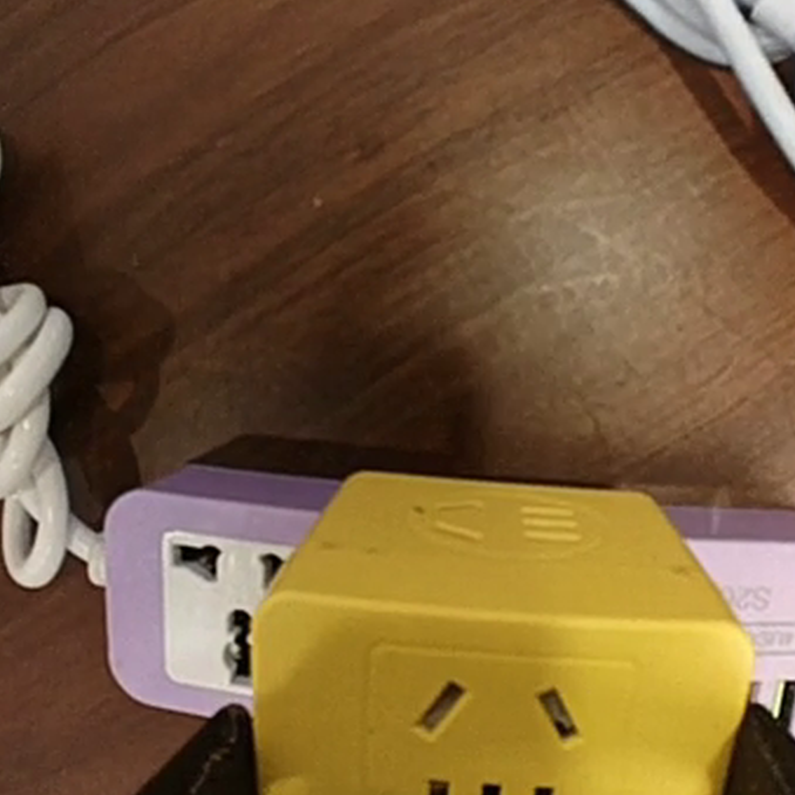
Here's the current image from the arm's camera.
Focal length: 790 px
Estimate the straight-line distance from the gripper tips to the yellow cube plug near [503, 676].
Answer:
19 millimetres
